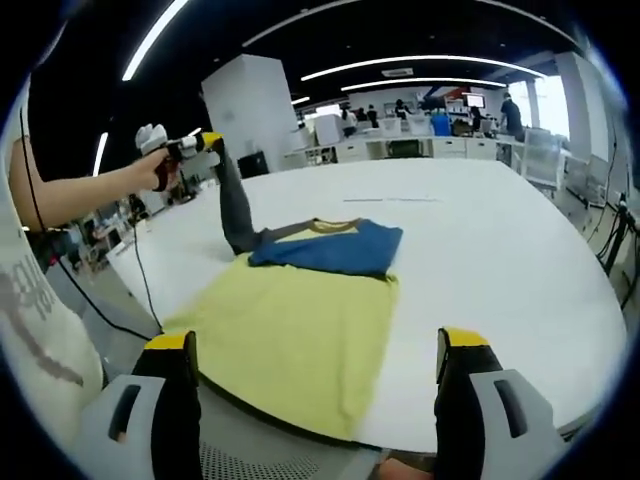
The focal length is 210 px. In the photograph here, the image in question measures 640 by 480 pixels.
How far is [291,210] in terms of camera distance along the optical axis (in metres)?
0.68

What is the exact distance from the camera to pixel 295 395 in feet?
0.60

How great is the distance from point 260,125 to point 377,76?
16.245 feet

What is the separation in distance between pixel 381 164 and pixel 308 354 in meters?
0.98

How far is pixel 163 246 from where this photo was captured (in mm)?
721

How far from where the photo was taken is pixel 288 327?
0.28 meters

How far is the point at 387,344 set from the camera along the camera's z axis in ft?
0.71

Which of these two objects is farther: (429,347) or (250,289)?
(250,289)

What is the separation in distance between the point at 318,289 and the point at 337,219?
0.842 feet

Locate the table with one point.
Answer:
[501, 250]

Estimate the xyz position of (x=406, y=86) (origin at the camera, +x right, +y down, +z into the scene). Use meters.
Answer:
(3.016, -5.140, 5.209)

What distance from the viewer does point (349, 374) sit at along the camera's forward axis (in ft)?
0.64

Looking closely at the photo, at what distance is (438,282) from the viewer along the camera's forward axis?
27.7 cm

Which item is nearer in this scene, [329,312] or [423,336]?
[423,336]

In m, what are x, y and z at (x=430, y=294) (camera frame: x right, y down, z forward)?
(0.162, 0.077, 0.263)

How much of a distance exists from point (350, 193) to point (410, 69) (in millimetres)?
6439

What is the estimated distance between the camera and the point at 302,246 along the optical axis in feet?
1.49

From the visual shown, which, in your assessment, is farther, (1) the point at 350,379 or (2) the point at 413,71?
(2) the point at 413,71
